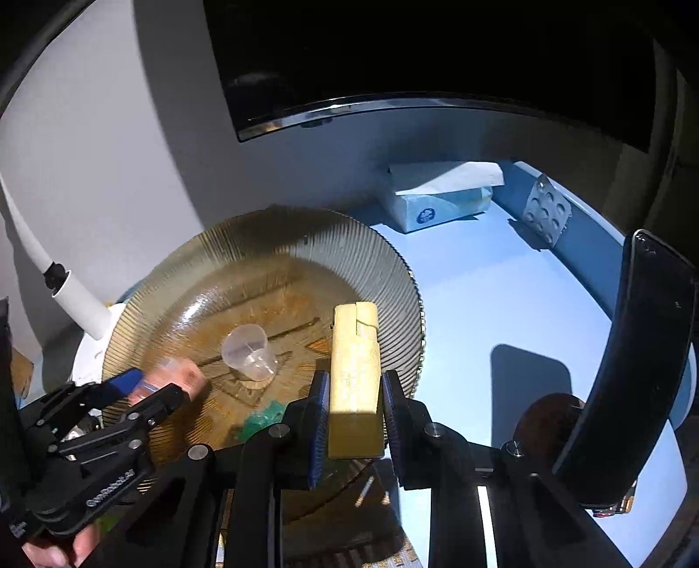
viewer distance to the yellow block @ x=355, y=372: 4.7 inches
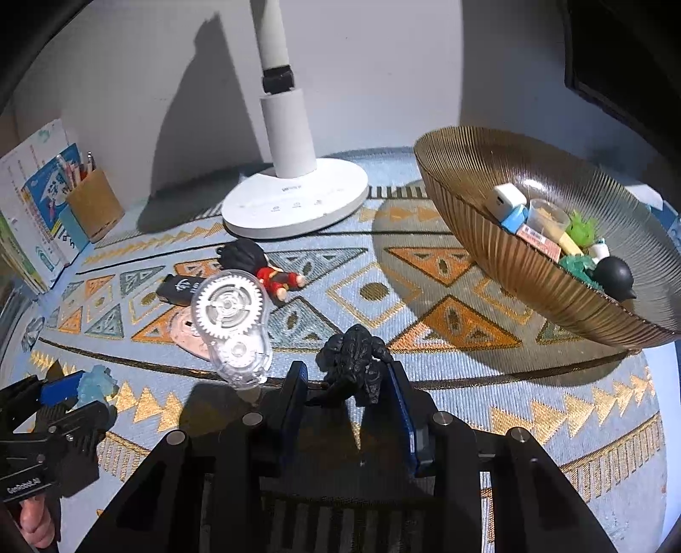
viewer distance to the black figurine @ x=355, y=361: 4.4 inches
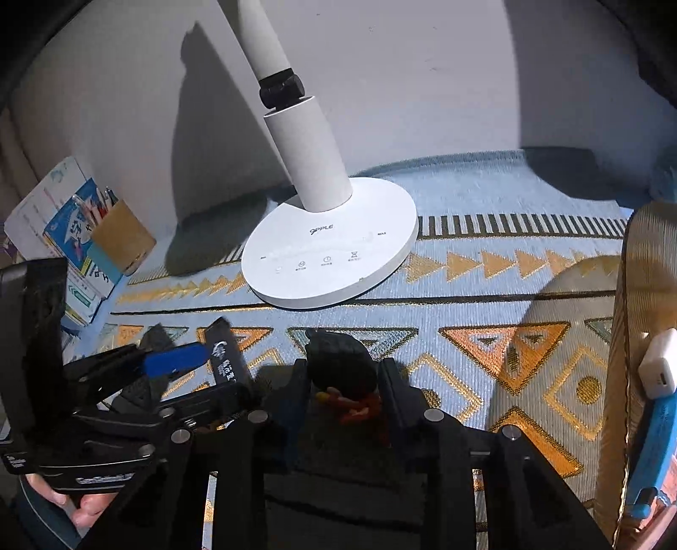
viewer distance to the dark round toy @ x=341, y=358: 4.6 inches
